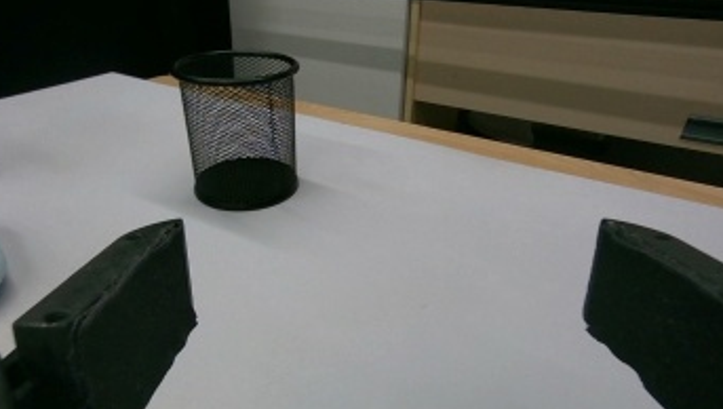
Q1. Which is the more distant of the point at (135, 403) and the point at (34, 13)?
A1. point at (34, 13)

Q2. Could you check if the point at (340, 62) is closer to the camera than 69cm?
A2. No.

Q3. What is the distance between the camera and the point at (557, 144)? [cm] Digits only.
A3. 169

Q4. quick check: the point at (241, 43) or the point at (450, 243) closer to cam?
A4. point at (450, 243)

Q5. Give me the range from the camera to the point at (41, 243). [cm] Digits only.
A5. 29

